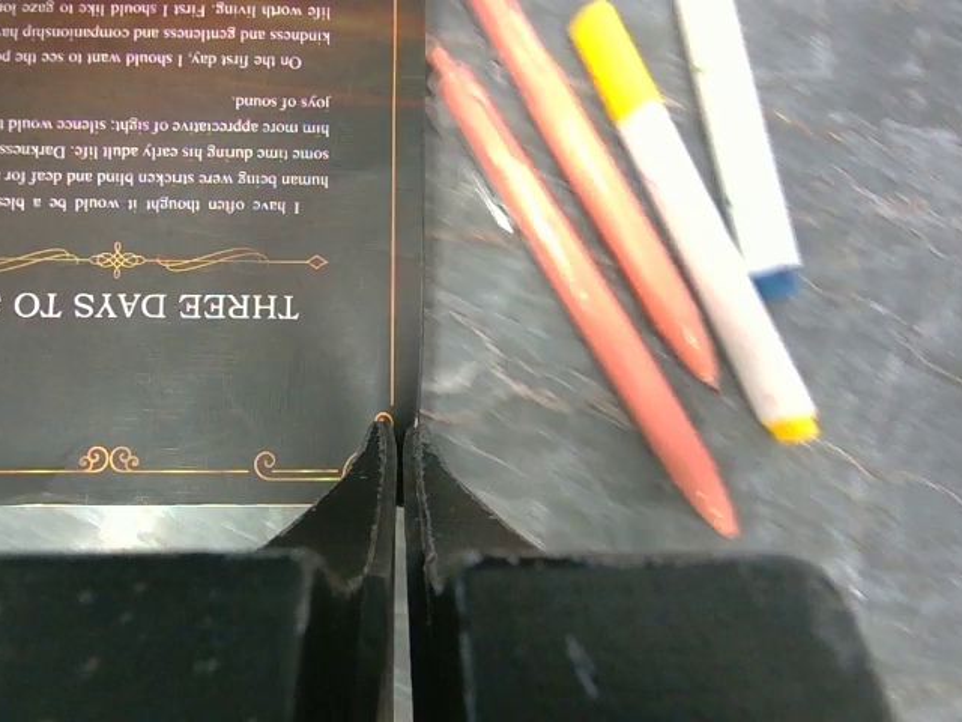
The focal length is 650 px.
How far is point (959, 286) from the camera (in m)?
0.176
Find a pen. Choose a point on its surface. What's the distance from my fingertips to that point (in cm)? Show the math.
Where the fingertips would meet: at (403, 436), depth ≈ 15.0 cm
Pen: at (565, 262), depth ≈ 16.5 cm
Ahead = object depth - fingertip depth = 16.5 - 15.0 = 1.5 cm
Right of the fingertips ≈ 4.1 cm
Down from the fingertips ≈ -4.2 cm
Distance = √(ahead² + right² + down²) = √(1.5² + 4.1² + (-4.2)²) = 6.1 cm
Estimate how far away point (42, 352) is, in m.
0.161
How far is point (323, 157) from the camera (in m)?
0.169
